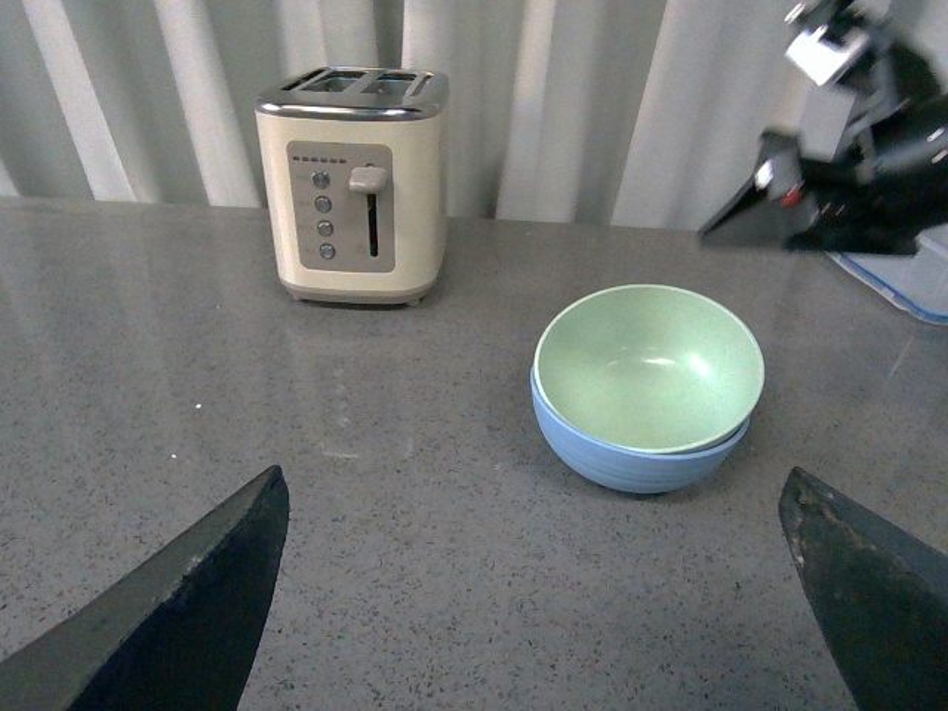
How far is the green bowl seen at (646, 366) from my fingertips (centimeters)? No need to be exact.
=> approx. 33 cm
Relative to the hand, does the blue bowl seen at (616, 467) fall on the left or right?
=> right
Along the approach axis only, how far from the fingertips to the blue bowl seen at (616, 467) (centimeters)? No need to be exact.
=> approx. 18 cm
